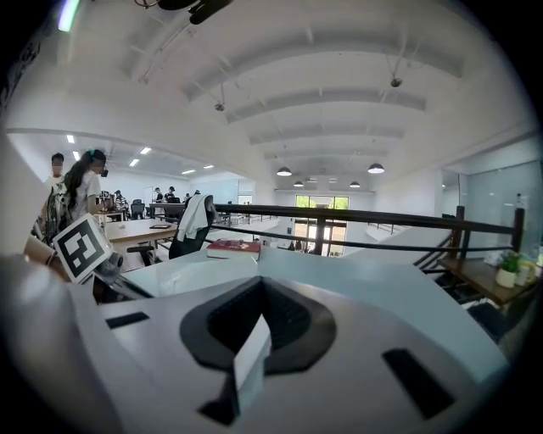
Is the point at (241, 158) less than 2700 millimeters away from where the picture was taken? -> no
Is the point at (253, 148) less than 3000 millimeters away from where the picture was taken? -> no
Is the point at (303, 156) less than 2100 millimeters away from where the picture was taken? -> no
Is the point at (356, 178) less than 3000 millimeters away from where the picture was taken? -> no
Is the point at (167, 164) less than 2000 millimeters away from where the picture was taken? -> no
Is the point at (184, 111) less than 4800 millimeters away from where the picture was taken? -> yes
